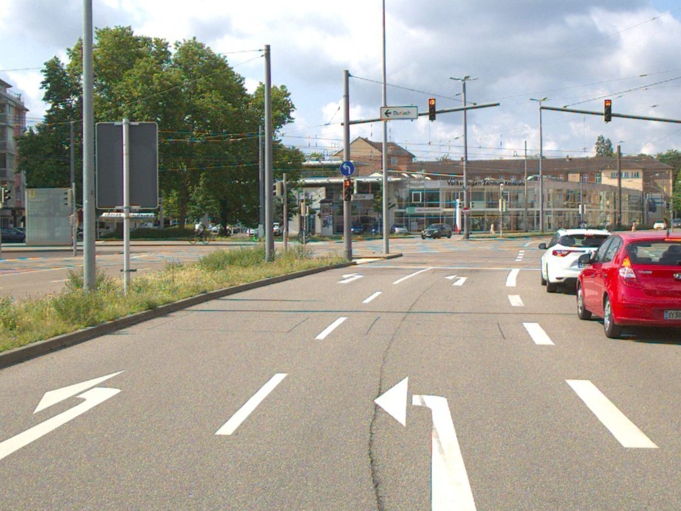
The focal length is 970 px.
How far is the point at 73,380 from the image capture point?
9371 millimetres

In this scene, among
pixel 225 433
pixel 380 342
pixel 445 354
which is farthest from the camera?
pixel 380 342

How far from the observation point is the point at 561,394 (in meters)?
8.76

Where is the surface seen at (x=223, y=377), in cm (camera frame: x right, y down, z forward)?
(-115, 115, 965)

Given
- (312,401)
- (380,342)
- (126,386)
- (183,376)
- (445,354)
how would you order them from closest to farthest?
(312,401) < (126,386) < (183,376) < (445,354) < (380,342)

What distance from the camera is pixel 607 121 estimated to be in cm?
3771

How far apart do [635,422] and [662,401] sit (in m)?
1.05

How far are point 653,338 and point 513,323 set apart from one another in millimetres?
2432

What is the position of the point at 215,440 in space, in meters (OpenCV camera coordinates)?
(-0.87, 1.23, 6.83)

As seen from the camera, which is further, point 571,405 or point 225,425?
point 571,405

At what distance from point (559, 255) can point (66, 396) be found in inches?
602

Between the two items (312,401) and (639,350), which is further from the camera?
(639,350)

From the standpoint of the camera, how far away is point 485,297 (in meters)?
20.1

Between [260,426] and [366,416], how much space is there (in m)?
0.93

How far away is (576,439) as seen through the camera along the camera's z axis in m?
7.05

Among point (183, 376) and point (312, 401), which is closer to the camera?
point (312, 401)

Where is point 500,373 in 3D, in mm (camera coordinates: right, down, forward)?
(1679, 1167, 10143)

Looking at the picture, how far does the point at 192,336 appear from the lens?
1304 cm

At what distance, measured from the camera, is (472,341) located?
12.6 meters

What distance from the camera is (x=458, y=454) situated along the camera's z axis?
21.5ft

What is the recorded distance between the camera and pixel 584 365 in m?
10.7

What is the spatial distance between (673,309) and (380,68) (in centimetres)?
2638

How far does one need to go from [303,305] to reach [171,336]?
519 centimetres
